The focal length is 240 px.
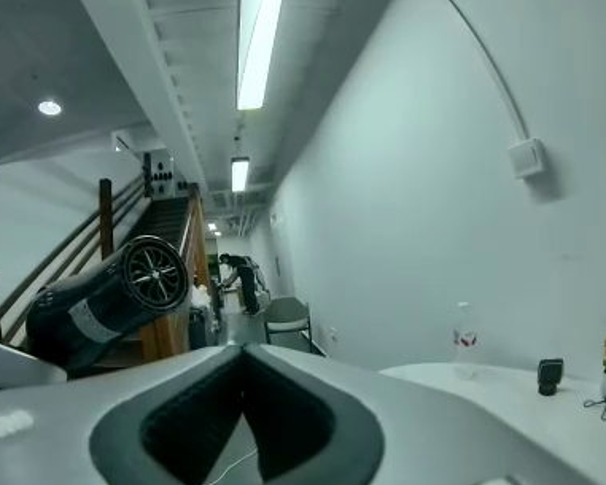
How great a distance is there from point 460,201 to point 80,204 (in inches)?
149.20

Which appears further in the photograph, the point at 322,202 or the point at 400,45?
the point at 322,202

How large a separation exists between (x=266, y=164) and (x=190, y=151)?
158.5 cm

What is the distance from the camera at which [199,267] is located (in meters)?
3.077

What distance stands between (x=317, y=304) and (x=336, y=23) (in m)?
2.498

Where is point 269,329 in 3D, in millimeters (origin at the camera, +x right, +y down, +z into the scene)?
(-328, 931, 2485)

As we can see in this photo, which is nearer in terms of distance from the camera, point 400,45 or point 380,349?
point 400,45

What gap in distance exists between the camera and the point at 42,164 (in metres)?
1.589

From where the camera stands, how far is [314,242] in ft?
8.190

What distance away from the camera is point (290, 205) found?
322.3cm

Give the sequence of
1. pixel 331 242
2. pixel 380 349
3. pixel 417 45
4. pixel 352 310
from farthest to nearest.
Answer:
1. pixel 331 242
2. pixel 352 310
3. pixel 380 349
4. pixel 417 45

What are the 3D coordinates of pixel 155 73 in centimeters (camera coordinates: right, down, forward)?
(-85.7, -104.5, 108.0)

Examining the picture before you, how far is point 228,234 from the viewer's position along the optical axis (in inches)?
197.11

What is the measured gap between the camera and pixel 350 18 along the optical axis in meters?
1.106

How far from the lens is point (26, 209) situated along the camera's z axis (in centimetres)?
135.6

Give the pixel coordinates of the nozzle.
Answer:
(104, 293)

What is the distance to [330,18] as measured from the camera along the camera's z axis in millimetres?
1238

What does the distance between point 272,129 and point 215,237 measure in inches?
118.88
